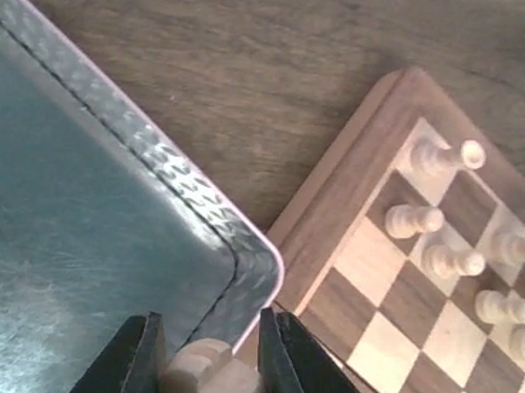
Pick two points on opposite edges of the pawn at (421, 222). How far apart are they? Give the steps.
Real size ≈ 2.7 cm
Opposite edges: (386, 222), (443, 222)
Apparent size = 443 - 386 = 57 px
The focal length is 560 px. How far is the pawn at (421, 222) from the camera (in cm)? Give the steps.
Depth = focal length · real size / apparent size = 560 · 2.7 / 57 = 26.5 cm
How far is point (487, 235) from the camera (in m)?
0.285
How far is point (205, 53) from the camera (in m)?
0.272
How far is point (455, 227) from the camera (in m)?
0.278
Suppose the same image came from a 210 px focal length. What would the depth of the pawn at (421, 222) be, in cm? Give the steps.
Depth = focal length · real size / apparent size = 210 · 2.7 / 57 = 9.9 cm
